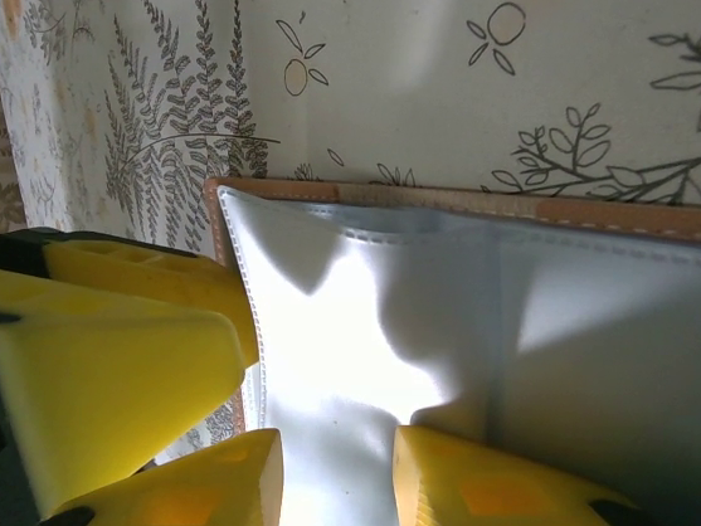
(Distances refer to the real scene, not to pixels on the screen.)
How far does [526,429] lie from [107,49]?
0.212m

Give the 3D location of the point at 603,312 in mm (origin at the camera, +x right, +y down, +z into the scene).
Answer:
(34, 7, 67)

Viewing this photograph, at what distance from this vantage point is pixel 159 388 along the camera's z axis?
0.278 ft

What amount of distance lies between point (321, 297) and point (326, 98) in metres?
0.042

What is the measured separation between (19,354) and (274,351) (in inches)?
2.51

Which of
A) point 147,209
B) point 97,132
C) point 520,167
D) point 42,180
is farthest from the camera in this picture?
point 42,180

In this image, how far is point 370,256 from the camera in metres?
0.094

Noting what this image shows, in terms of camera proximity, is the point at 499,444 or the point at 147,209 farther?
the point at 147,209

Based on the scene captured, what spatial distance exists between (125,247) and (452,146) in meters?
0.095

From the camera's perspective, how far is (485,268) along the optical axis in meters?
0.079

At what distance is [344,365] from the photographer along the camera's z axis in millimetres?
109

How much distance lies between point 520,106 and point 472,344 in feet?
0.126

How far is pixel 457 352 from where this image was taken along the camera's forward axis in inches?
3.37

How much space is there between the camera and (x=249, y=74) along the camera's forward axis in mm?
123

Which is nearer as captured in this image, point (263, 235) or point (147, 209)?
point (263, 235)

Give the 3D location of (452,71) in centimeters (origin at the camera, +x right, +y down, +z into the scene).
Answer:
(1.6, -3.0, 7.8)

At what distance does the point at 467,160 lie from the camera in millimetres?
79

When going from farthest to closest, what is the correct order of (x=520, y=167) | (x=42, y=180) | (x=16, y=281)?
(x=42, y=180), (x=16, y=281), (x=520, y=167)

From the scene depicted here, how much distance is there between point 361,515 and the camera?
119 mm

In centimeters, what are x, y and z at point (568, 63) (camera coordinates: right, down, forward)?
(2.8, -2.6, 6.5)

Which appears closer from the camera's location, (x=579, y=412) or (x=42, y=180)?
(x=579, y=412)

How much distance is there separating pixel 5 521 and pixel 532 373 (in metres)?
0.087

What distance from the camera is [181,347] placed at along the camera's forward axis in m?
0.087
